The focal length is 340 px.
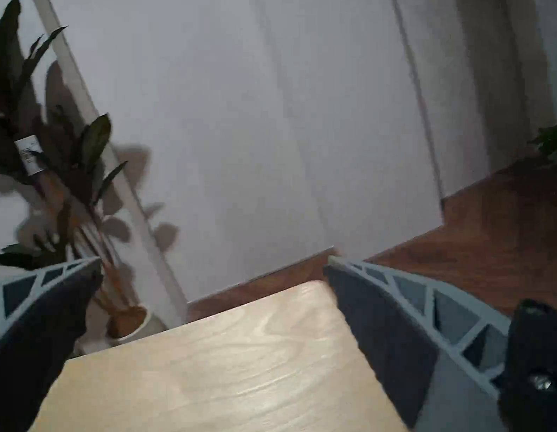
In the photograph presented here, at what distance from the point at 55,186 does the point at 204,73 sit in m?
0.76

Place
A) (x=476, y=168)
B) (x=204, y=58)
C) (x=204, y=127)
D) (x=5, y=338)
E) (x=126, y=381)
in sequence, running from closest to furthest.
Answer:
(x=5, y=338)
(x=126, y=381)
(x=204, y=58)
(x=204, y=127)
(x=476, y=168)

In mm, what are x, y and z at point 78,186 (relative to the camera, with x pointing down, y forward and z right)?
(-91, 1128, -712)

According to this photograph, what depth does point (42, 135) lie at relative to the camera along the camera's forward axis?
103.5 centimetres

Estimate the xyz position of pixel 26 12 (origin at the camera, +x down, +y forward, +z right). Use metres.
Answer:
(-0.716, 0.951, -0.890)

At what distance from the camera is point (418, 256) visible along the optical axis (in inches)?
60.38

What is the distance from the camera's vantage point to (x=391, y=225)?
160.9 cm

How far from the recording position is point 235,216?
1.64 m

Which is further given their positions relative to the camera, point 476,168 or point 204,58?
point 476,168

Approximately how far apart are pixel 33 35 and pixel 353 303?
1421 mm

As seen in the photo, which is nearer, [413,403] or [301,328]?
[413,403]

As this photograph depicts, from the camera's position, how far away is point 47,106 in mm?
1086

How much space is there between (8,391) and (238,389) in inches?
9.77

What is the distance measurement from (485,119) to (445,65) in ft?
1.27

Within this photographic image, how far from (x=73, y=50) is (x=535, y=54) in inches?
86.64

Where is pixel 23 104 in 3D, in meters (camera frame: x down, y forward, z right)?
(-0.389, 1.039, -0.918)

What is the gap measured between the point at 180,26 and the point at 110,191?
745mm

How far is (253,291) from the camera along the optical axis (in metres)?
1.68

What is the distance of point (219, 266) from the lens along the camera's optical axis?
1.72m

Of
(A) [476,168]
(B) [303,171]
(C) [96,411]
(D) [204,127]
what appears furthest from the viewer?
(A) [476,168]

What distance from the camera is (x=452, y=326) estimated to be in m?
0.08

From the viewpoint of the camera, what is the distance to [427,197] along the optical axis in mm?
1604

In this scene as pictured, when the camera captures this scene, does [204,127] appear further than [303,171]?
No
